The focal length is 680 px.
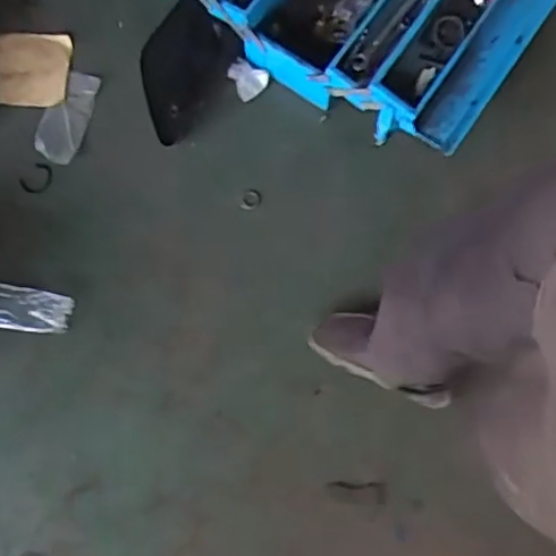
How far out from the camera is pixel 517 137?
125.0 cm

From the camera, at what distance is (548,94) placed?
125.0cm

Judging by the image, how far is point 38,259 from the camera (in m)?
1.228

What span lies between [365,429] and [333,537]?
192 mm

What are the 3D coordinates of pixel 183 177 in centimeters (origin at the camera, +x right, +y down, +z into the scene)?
(-18.0, -18.9, 129.1)

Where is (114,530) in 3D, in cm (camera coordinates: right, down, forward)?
(-27.9, 42.9, 112.5)

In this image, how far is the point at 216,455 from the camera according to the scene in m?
1.150

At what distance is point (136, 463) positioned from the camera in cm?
113.6

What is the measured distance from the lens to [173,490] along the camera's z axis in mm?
1132

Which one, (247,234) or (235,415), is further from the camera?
(247,234)

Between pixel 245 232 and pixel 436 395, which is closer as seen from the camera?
pixel 436 395

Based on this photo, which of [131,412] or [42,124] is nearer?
[131,412]

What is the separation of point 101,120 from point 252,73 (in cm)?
29.8

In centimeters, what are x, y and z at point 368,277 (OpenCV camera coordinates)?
(17.1, 0.0, 129.8)

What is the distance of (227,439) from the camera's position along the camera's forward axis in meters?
1.157

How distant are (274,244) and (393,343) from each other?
1.336 ft

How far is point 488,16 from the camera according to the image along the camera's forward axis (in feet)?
3.978

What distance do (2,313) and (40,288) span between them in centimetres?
7.7

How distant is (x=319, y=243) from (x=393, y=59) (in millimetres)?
347

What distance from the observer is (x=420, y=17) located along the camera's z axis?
1213 millimetres

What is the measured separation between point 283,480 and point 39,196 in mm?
680
